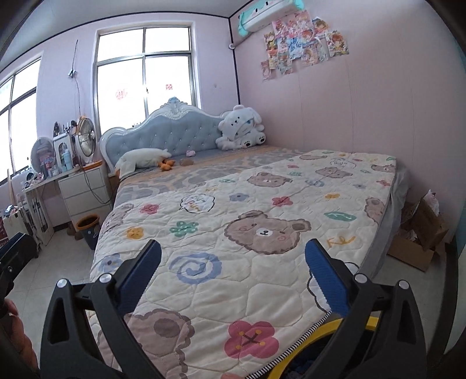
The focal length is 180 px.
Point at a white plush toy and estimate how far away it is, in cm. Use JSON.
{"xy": [241, 128], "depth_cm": 223.7}
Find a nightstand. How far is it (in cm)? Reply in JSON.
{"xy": [84, 190], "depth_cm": 142.4}
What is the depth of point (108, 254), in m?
0.386
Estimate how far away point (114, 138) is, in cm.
172.6
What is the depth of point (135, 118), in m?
2.023
